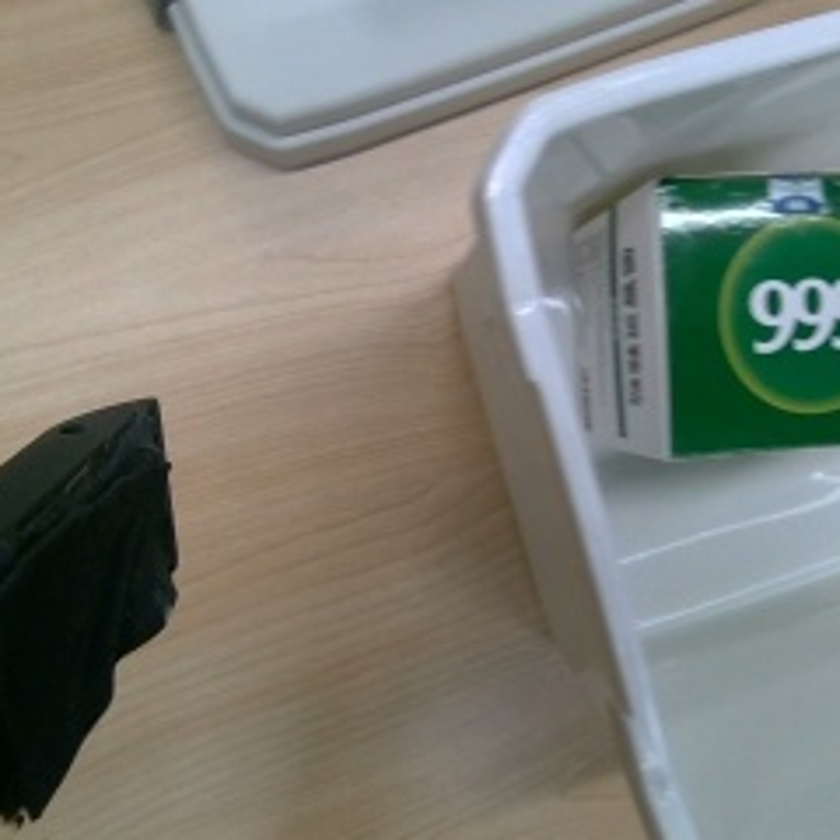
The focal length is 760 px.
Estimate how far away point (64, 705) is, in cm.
7.1
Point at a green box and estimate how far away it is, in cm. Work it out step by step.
Position in the image: (761, 323)
Edge pixels: (758, 175), (766, 445)
Span in pixels = √((766 − 758)² + (445 − 175)²) = 270 px
True span ≈ 7.4 cm
Depth = focal length × true span / span in pixels = 760 × 7.4 / 270 = 20.8 cm
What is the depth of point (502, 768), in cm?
28.5
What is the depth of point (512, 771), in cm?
28.5
